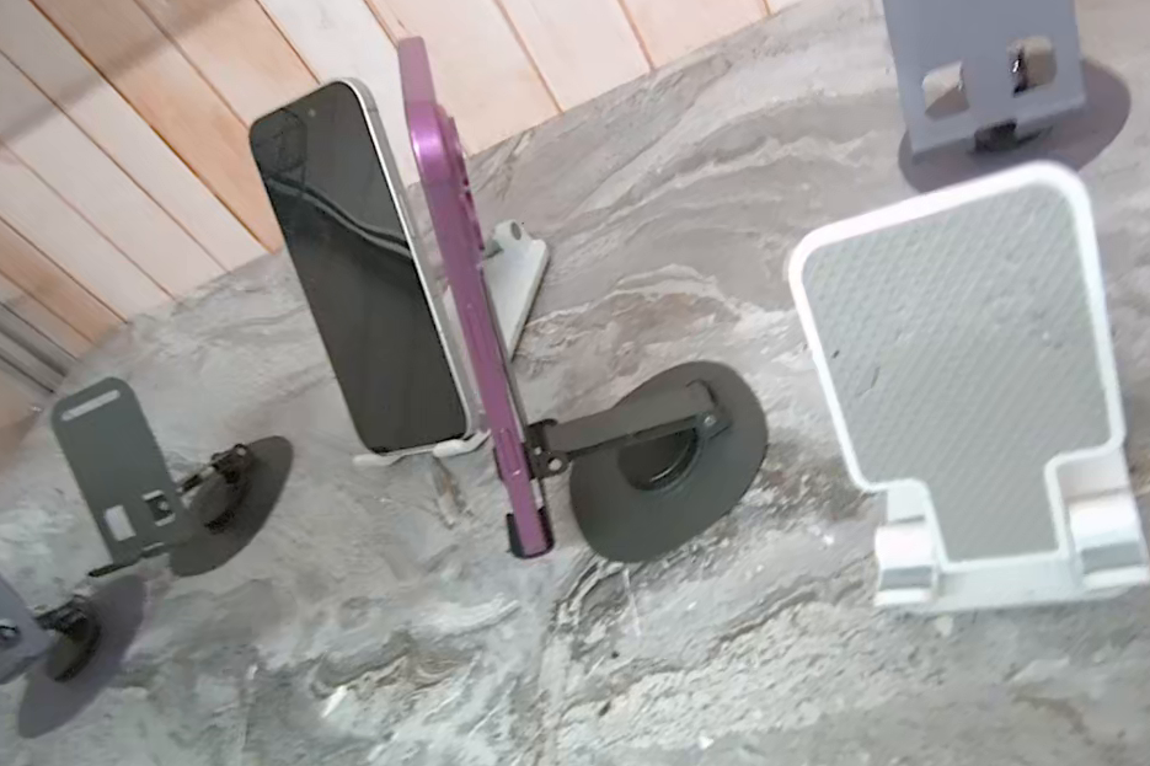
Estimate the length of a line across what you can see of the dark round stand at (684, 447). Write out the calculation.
Real size ≈ 8.2 cm
Opposite edges: (581, 533), (752, 392)
Size in pixels = √((752 - 581)² + (533 - 392)²) = 222 px
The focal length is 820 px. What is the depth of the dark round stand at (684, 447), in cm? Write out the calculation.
Distance = focal length · real size / size in pixels = 820 · 8.2 / 222 = 30.3 cm
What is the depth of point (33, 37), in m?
0.547
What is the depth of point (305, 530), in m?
0.407
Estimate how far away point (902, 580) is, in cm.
22.7
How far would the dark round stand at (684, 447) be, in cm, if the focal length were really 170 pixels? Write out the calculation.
Distance = focal length · real size / size in pixels = 170 · 8.2 / 222 = 6.3 cm
